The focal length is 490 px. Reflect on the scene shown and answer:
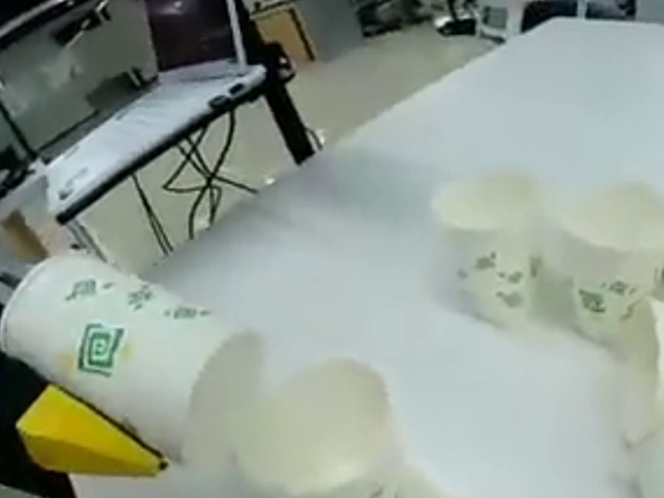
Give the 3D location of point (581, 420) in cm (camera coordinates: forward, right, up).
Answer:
(23.8, 14.3, -9.2)

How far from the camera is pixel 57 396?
0.141 meters

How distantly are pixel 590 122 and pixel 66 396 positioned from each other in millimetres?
586

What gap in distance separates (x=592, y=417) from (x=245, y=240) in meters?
0.401

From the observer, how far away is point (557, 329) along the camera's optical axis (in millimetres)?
296

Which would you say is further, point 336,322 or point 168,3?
point 168,3

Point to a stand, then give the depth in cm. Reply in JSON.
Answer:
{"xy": [285, 105], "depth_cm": 68.6}

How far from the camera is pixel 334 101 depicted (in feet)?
11.215

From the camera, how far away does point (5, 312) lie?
15.7cm

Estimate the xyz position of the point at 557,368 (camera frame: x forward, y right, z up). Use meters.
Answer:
(0.272, 0.141, -0.070)

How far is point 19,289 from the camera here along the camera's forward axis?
161mm

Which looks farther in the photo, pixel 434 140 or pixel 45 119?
pixel 45 119

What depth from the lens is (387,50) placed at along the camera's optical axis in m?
4.356

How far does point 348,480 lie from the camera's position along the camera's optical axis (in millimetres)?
176

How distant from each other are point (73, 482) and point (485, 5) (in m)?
2.085

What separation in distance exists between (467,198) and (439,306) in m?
0.088

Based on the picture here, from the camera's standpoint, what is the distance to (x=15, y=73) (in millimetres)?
4211
